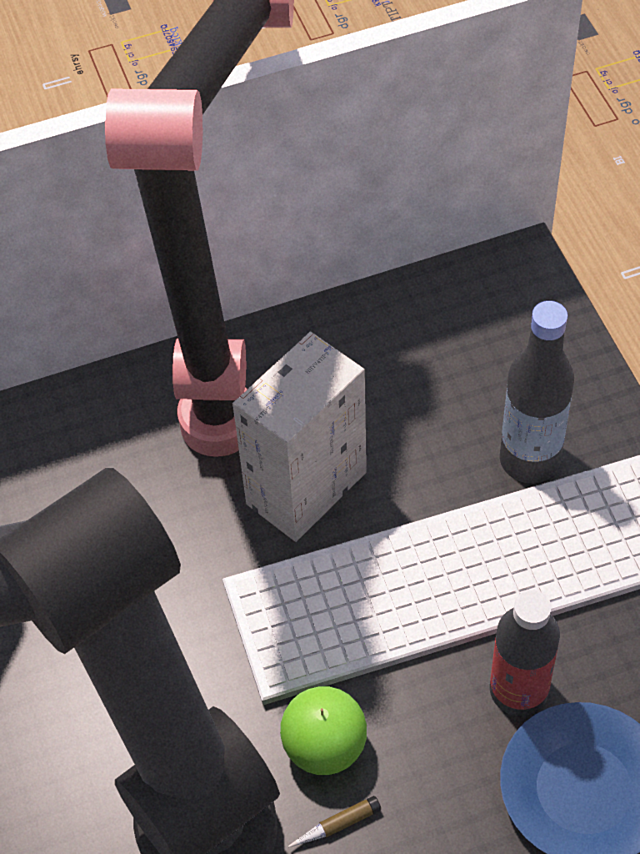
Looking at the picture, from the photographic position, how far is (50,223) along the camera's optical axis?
1.516 m

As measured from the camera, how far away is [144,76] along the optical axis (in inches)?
118.91

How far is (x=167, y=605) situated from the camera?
1.545 meters

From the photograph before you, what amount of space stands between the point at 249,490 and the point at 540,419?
284mm

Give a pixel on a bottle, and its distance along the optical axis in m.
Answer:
[537, 399], 1.488 m

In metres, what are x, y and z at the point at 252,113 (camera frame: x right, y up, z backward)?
(-0.062, 0.284, -1.495)

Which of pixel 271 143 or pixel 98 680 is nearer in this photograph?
pixel 98 680

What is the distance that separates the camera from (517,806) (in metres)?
1.411

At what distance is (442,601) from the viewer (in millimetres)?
1518

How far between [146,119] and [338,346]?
0.561 metres

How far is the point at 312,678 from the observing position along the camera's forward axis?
1.484 metres

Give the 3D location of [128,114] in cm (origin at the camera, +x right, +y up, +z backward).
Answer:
(-13.7, 22.3, -117.9)

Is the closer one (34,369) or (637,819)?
(637,819)

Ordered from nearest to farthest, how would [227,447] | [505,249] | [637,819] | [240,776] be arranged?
1. [240,776]
2. [637,819]
3. [227,447]
4. [505,249]

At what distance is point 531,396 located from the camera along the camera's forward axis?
4.882 feet

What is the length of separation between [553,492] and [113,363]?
47.1cm

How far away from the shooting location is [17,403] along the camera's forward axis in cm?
167.7

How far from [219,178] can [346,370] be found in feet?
0.759

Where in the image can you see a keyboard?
(437,580)
